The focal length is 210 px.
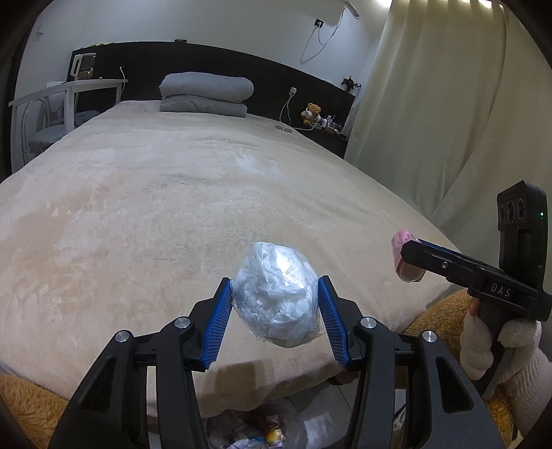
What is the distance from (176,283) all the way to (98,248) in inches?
4.88

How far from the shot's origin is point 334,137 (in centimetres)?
201.7

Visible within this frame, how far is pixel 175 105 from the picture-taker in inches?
44.81

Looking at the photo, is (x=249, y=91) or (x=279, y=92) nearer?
(x=249, y=91)

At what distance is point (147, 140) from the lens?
527 millimetres

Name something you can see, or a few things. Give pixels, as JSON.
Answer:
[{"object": "crumpled clear plastic wad", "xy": [276, 297]}]

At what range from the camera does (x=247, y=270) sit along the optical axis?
4.16 inches

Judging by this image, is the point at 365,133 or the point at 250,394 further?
the point at 365,133

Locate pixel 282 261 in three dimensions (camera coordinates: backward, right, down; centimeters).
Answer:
(-10.4, 0.3, 1.5)

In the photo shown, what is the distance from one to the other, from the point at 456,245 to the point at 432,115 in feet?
3.079

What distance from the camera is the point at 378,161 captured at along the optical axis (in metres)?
1.666

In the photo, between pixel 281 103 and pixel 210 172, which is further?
pixel 281 103

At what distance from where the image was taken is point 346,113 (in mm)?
2165

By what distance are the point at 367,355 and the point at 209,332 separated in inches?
2.38

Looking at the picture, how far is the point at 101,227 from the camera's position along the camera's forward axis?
0.231m

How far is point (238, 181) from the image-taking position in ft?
1.437

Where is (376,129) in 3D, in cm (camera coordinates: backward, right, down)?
(-167.0, 92.8, -94.2)

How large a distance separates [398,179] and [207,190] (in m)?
1.544
